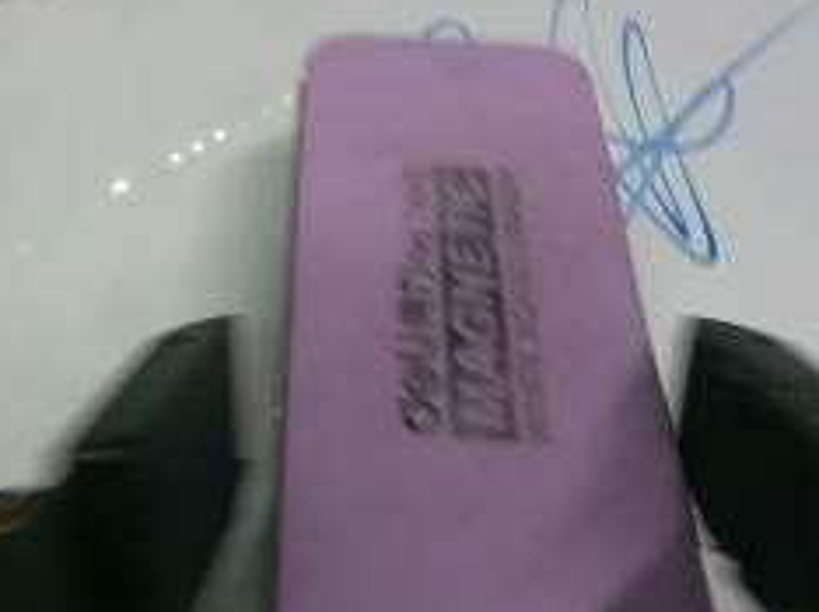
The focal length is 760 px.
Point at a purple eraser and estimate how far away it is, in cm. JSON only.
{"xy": [495, 610], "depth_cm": 7.6}
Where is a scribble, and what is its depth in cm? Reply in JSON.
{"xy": [652, 138], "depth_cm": 16.7}
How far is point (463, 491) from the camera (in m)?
0.081
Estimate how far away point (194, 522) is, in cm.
7.6
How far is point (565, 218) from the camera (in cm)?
10.1
